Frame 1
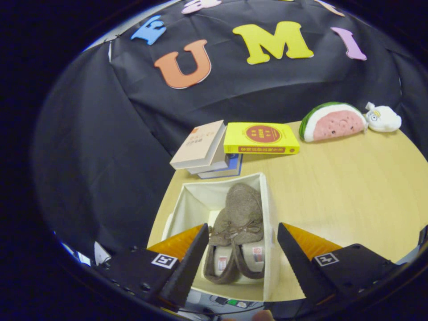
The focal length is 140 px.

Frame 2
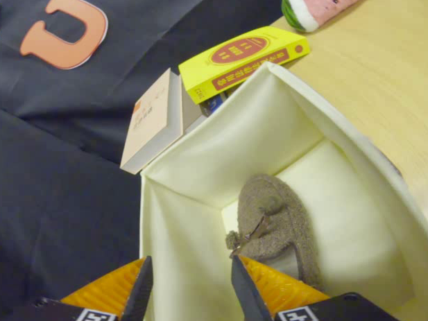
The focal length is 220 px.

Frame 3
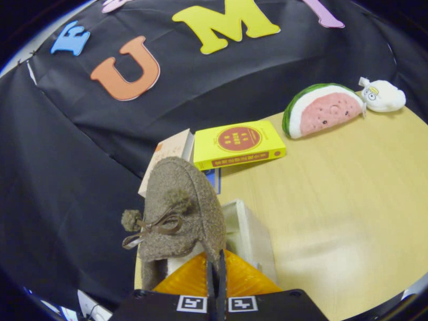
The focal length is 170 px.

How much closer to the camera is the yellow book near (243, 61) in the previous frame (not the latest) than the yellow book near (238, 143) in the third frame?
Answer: 4.8 in
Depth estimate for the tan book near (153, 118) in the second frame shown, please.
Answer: 17.2 in
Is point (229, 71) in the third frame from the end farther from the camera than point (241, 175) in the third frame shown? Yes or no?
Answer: yes
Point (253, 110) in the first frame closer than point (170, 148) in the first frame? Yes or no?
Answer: yes
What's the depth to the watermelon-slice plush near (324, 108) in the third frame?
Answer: 15.6 in
